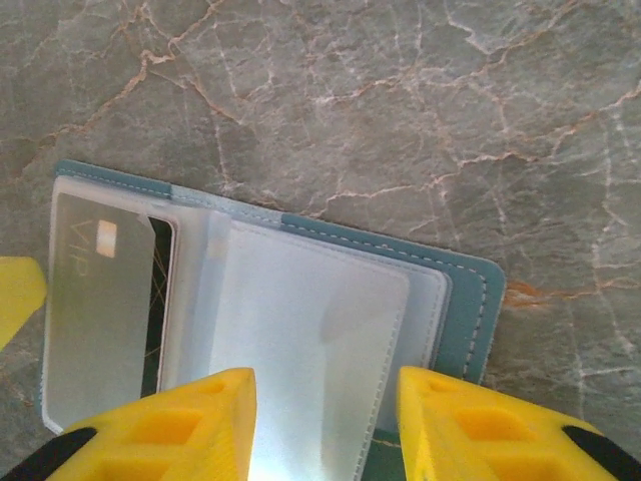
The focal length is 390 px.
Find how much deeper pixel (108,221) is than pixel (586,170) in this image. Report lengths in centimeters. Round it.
Around 4 centimetres.
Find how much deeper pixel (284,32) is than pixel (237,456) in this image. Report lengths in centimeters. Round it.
Around 3 centimetres.
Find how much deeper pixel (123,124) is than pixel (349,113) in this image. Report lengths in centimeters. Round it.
Around 3 centimetres.
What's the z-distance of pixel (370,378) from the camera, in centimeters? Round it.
Around 10 centimetres.
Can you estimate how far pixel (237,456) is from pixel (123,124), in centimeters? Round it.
Around 11 centimetres.
